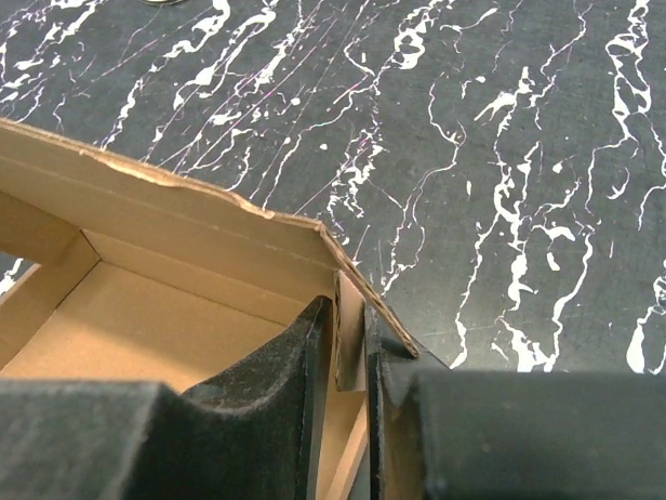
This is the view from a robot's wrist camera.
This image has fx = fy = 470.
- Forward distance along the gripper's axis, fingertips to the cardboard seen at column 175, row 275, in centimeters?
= 7.4
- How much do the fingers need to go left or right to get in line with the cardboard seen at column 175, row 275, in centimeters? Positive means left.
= 9.8
